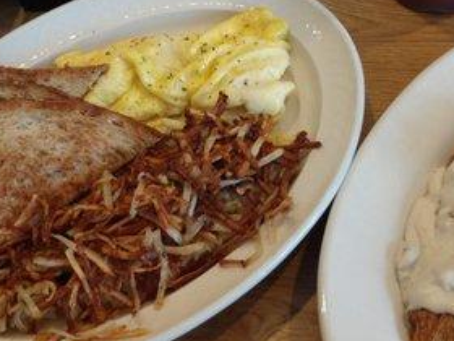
Checking: how far is the scrambled egg from my camera right now (meters)?
That's 0.551 m.

camera to pixel (357,336) distance pls
I need it in meters.
Depth: 0.436 m.

Need the closer of pixel (226,172) and pixel (367,21) to the camera.
Pixel (226,172) is closest.

